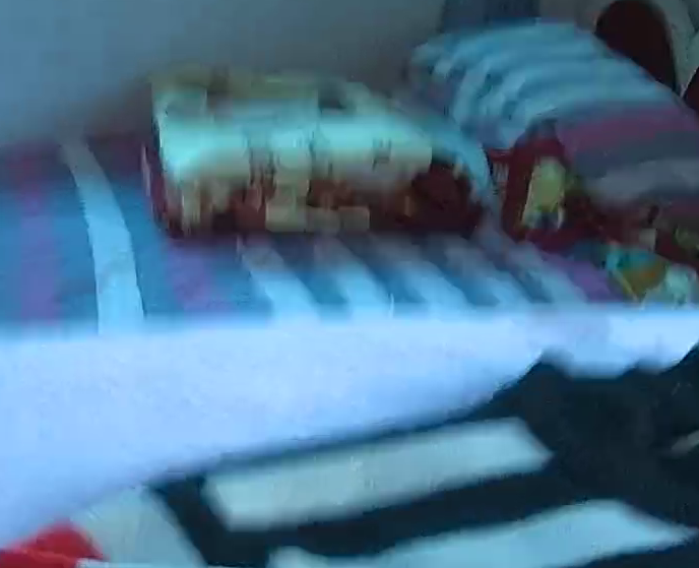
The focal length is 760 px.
depth reading for the spot at (244, 406) = 9.6 inches.
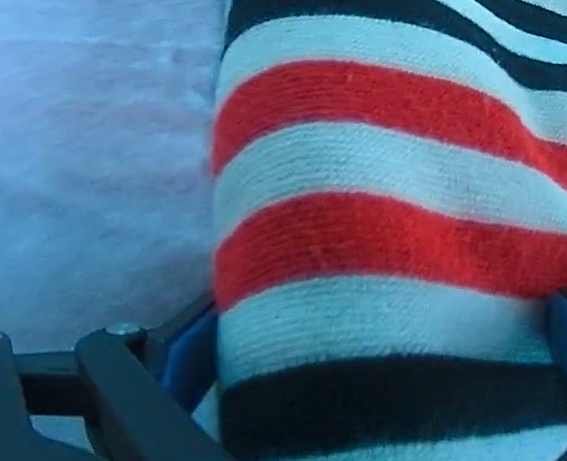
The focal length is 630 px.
depth reading for the spot at (100, 393) = 3.5 inches.
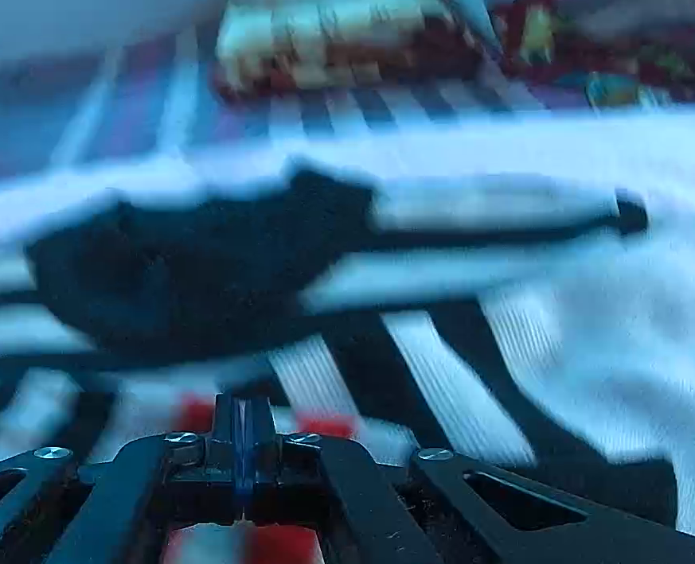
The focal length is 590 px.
depth reading for the spot at (622, 289) = 8.7 inches.
